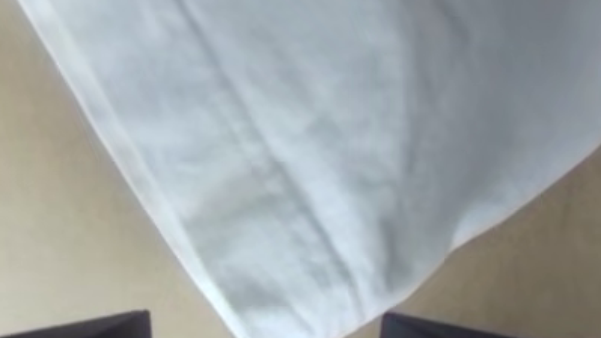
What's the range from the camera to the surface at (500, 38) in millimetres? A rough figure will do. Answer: 147
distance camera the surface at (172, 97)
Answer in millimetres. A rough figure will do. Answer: 128
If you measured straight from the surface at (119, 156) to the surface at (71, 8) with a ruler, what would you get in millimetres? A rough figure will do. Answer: 41
